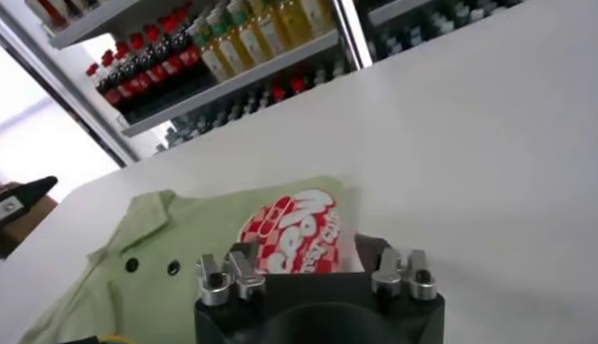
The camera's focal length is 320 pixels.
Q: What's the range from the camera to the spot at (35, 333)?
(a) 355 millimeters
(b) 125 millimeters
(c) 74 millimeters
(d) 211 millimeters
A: a
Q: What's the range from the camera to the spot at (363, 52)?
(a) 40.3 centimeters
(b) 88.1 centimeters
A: b
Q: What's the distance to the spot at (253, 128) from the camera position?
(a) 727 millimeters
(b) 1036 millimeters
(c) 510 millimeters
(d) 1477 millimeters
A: c
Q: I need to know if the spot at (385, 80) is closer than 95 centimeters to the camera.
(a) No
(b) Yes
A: b
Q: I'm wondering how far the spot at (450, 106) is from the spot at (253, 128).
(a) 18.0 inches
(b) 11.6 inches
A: b
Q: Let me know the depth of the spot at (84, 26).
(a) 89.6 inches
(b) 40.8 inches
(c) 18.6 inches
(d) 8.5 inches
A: b
